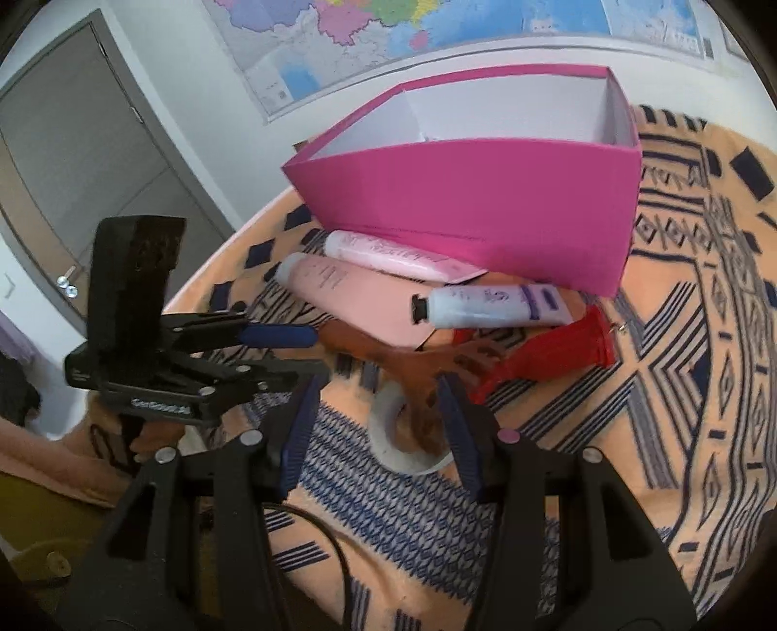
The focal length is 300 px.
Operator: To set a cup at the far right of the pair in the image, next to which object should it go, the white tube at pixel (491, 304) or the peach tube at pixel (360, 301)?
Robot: the white tube
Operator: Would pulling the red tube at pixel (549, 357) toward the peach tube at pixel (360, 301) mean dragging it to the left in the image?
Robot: yes
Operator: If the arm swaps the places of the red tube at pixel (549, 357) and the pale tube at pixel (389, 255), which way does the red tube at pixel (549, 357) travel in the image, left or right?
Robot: left
